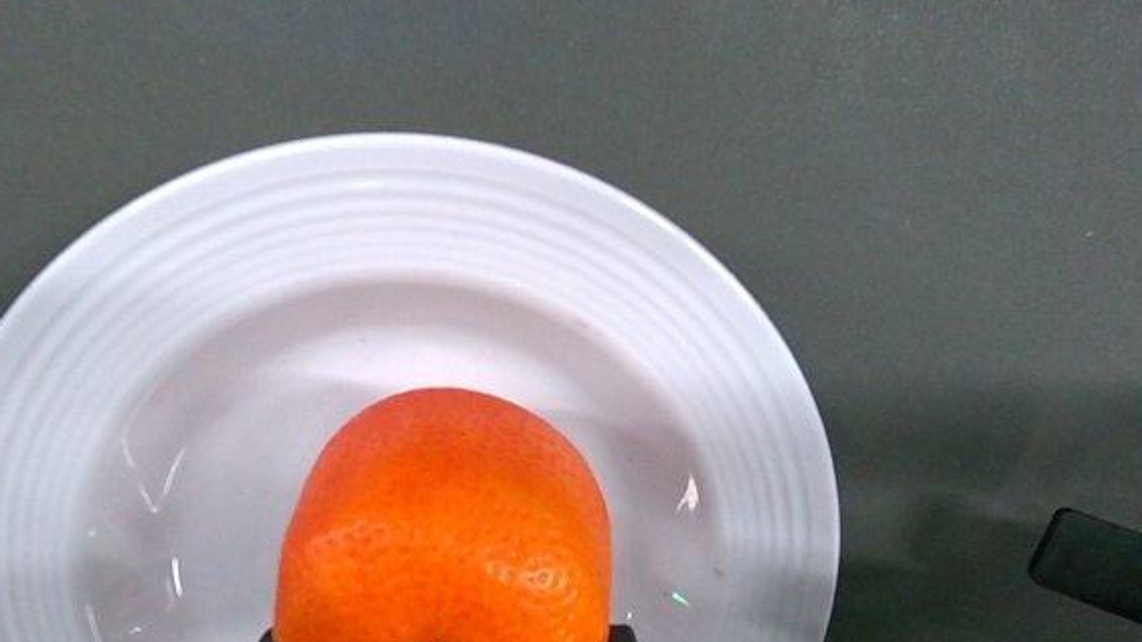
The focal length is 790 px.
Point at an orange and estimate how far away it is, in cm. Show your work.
Location: (446, 576)
Edges: (281, 564), (611, 599)
Size in the image = sqrt((611 - 281)^2 + (599 - 564)^2) = 332 px
Real size ≈ 5.9 cm
Depth = focal length * real size / size in the image = 790 * 5.9 / 332 = 14.0 cm
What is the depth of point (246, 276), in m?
0.179
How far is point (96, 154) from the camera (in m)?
0.190
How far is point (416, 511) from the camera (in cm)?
13.3
